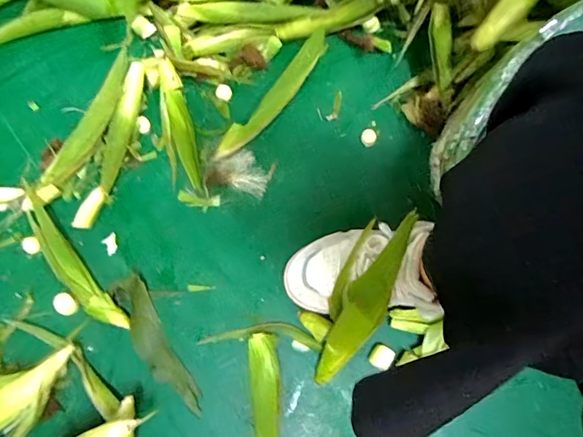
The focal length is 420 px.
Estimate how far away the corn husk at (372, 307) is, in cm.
48.0
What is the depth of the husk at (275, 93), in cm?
61.7
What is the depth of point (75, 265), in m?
0.544
